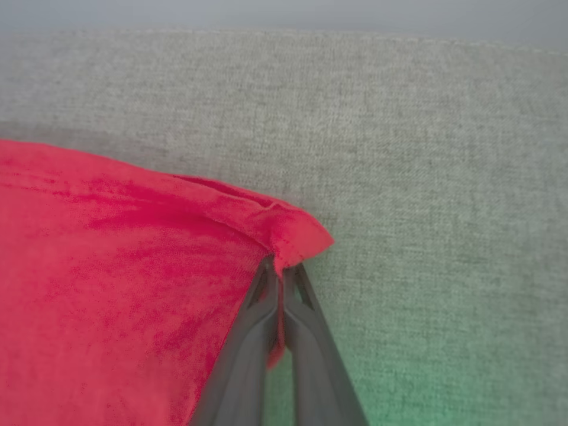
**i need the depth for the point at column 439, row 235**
~11.5 cm

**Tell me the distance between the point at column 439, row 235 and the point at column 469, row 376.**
~5.0 cm

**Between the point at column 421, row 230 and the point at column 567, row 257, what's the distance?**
~5.5 cm

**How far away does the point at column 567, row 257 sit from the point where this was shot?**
~11.0 cm

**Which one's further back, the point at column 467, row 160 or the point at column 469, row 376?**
The point at column 467, row 160

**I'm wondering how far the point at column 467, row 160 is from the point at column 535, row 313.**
~6.2 cm

